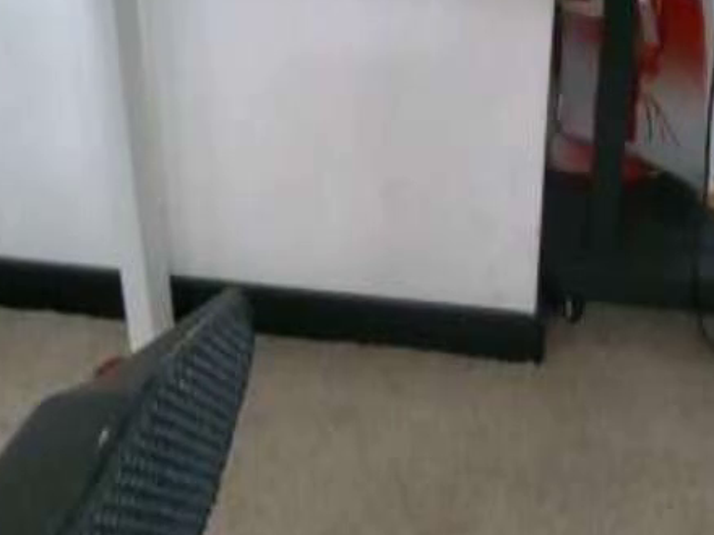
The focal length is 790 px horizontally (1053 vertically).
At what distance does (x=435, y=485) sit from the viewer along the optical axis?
30.61 inches

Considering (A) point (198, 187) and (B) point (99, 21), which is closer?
(B) point (99, 21)

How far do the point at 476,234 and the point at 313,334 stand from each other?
217 mm

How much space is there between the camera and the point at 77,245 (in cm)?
101.7

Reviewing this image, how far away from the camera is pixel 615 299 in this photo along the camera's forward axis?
953 millimetres

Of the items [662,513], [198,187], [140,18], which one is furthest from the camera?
[198,187]

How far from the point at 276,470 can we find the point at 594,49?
56.9 cm

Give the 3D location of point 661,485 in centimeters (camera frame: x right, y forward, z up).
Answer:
(30.5, 75.9, -16.6)

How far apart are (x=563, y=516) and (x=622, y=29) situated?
1.433 ft

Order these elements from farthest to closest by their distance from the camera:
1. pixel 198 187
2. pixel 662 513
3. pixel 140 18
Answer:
1. pixel 198 187
2. pixel 140 18
3. pixel 662 513

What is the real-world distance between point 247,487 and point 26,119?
428 millimetres

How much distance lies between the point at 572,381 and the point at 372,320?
0.240 meters

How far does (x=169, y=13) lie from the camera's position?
887 millimetres

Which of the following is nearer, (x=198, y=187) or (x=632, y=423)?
(x=632, y=423)

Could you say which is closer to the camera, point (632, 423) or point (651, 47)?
point (632, 423)

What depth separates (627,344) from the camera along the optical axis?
950mm

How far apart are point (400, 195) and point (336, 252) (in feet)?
0.308

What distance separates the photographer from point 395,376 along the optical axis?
0.913 m

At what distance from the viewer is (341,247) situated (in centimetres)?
93.8

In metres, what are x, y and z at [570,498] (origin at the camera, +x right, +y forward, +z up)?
(0.209, 0.754, -0.170)

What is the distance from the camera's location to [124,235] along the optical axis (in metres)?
0.885

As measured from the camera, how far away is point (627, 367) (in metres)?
0.914

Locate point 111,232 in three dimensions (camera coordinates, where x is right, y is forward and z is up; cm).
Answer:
(-28.0, 100.2, 3.1)
